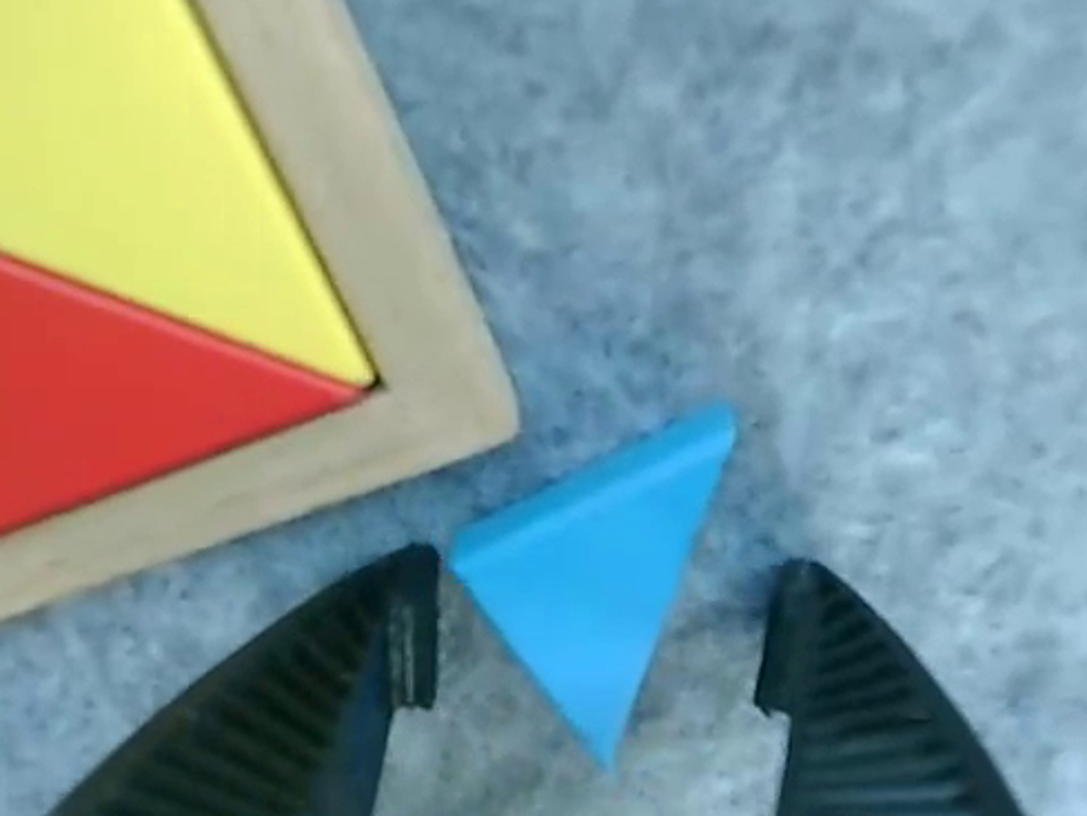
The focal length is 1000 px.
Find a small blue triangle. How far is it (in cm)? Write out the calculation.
Position in the image: (573, 570)
Edge pixels: (488, 519), (675, 589)
Span in the image = sqrt((675 - 488)^2 + (589 - 519)^2) = 200 px
Actual span ≈ 2.2 cm
Distance = focal length * actual span / span in the image = 1000 * 2.2 / 200 = 11.0 cm
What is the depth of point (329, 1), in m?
0.084
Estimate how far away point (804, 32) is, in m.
0.090
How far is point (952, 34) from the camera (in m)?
0.090
